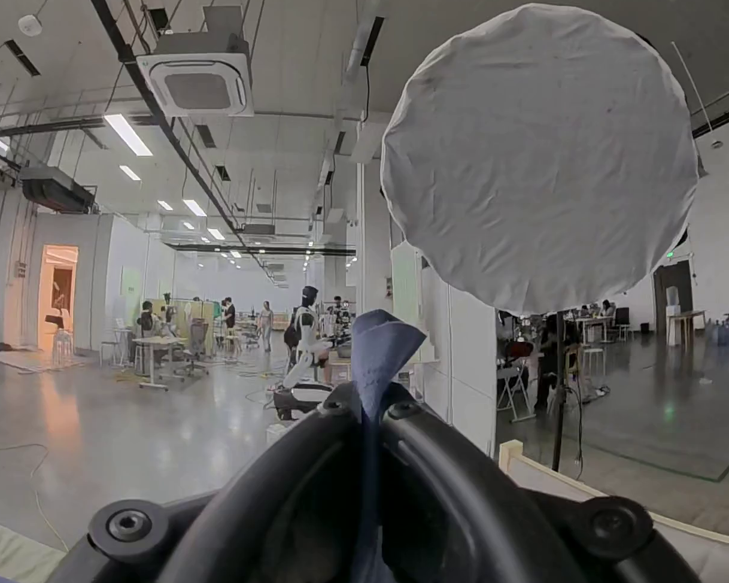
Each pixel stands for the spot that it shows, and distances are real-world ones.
> Estimate the distance that separates the point at (402, 282) and the point at (303, 363).
~1.59 m
> What distance separates the point at (193, 228) from the camera?
Looks like 7.11 m.
> Find the distance between the point at (430, 257) and the camera.
Looks like 0.97 m.
> Work out how far the point at (245, 298) is from the camera's viewpoint.
The camera is 7.21 m from the point at (245, 298).
> Report the point-to-point distance between the point at (245, 298) and the point at (430, 257).
I'd say 6.85 m.
> Where along the depth axis is the point at (573, 345), counting from the camera?
The point at (573, 345) sits about 3.64 m away.
> the point at (151, 109) further than 1.7 m from cam
Yes or no?
Yes
> what depth is the point at (303, 363) at
That's 3.82 m.
